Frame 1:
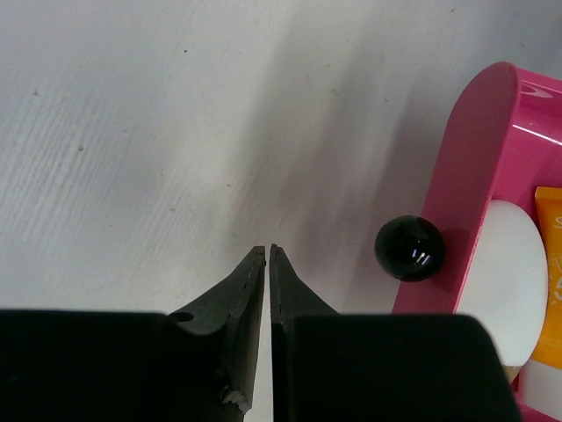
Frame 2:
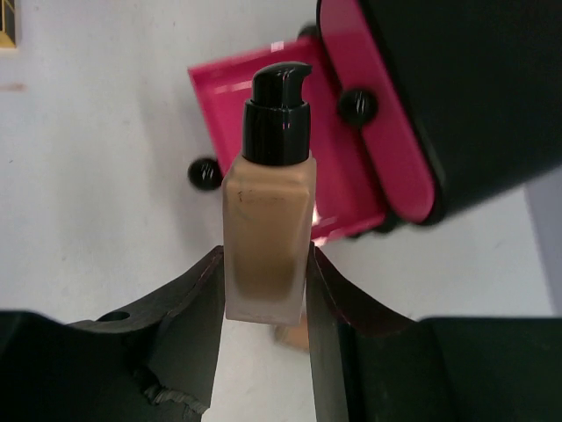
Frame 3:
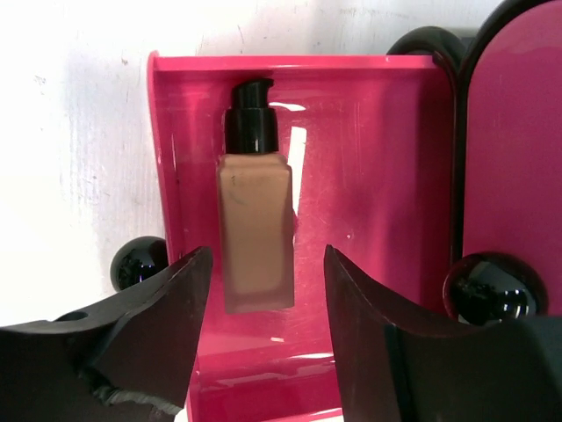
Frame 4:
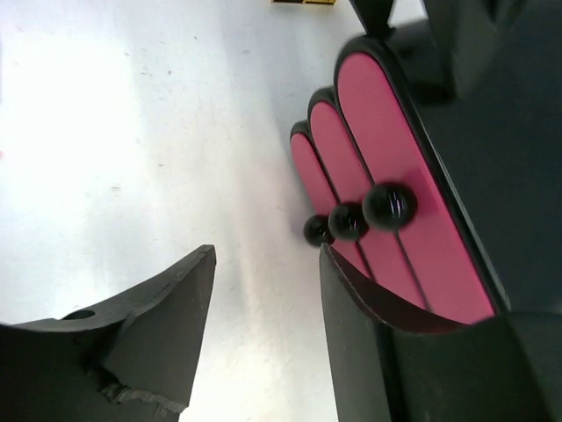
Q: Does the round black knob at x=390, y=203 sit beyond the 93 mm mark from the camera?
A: yes
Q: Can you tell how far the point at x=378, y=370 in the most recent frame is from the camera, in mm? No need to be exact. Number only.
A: 66
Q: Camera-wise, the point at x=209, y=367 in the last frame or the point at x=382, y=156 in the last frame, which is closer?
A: point at x=382, y=156 in the last frame
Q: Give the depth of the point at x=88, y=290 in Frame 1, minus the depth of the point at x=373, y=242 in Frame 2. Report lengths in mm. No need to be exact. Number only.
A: -180
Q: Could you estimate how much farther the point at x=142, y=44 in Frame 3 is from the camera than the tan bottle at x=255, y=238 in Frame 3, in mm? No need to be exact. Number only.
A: 51
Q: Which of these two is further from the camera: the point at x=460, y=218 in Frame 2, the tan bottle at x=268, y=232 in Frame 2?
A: point at x=460, y=218 in Frame 2
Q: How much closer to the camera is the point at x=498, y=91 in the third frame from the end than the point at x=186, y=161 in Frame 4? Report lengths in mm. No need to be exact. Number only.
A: 90
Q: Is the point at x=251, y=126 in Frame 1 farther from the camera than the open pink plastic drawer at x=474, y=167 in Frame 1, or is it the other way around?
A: point at x=251, y=126 in Frame 1
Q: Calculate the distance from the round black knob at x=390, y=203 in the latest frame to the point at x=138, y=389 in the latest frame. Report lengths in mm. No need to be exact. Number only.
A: 153
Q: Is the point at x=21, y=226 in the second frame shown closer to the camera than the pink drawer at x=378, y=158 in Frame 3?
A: no
